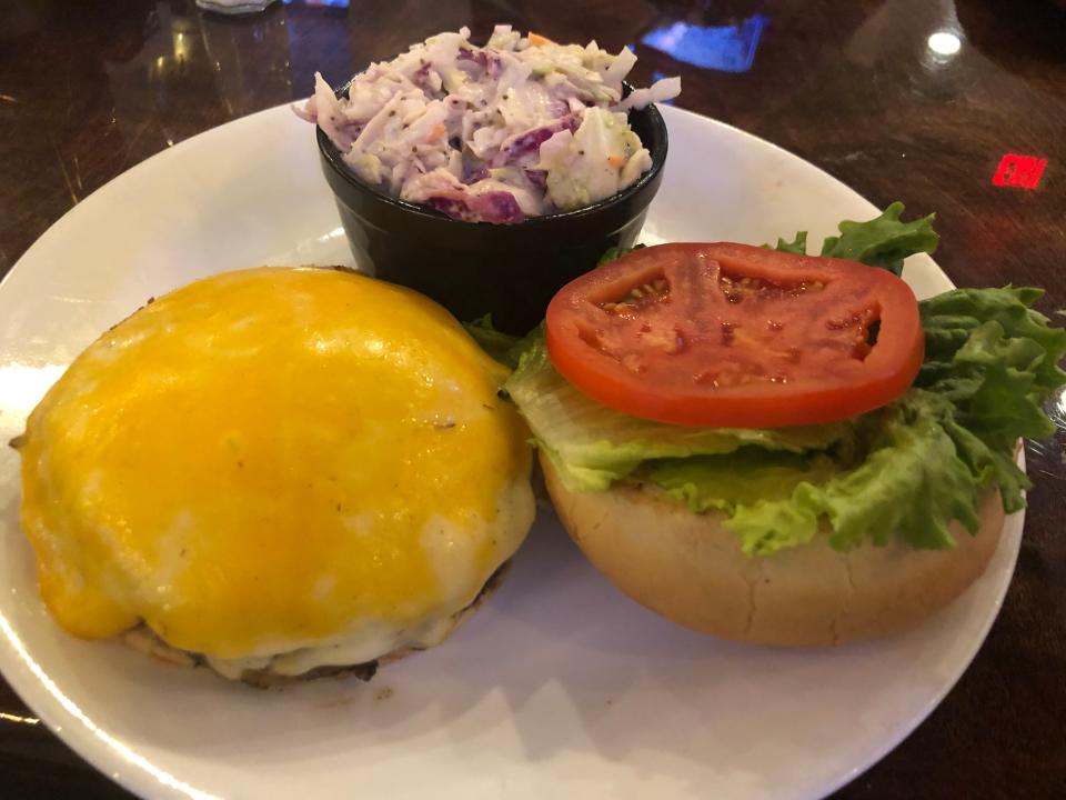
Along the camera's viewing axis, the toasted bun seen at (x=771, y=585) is 26.2 cm out.
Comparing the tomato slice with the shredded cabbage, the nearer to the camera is the tomato slice.
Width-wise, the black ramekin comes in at 7.7 cm.
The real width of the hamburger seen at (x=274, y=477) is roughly 11.1 cm.
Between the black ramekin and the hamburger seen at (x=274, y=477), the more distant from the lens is the black ramekin.
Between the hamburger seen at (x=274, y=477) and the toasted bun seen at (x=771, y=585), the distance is 10.9 cm.
